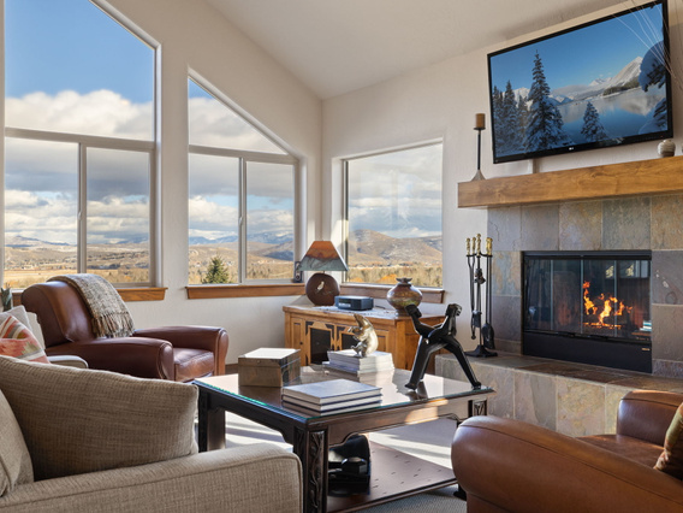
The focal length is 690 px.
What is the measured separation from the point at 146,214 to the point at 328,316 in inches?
68.8

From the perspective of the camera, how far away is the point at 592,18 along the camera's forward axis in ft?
13.6

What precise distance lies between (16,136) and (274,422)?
3.81 m

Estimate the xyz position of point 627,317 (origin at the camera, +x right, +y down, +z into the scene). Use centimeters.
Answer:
(171, 36, 409)

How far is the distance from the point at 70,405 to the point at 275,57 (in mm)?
5418

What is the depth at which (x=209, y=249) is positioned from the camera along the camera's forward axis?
6090 mm

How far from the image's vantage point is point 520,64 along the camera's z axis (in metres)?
4.44

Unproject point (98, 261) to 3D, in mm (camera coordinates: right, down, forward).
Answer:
(-1965, 44, 5545)

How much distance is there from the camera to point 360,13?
528 cm

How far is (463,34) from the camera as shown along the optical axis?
4932 millimetres

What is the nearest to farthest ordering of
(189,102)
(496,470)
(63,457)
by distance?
1. (63,457)
2. (496,470)
3. (189,102)

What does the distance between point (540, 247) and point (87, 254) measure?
349cm

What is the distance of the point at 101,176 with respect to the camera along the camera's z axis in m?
5.54

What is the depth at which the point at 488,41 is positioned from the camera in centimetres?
487

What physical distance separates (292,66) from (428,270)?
2.33m

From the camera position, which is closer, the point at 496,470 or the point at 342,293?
the point at 496,470

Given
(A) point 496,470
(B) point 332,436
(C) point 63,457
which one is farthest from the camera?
(B) point 332,436

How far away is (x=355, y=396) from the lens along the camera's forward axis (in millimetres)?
2424

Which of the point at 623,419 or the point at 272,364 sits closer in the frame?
the point at 623,419

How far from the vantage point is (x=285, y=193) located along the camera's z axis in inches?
257

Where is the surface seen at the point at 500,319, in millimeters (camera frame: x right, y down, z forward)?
(1118, 443, 4805)

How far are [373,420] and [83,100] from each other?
4.12 meters

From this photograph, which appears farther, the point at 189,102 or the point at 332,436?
the point at 189,102
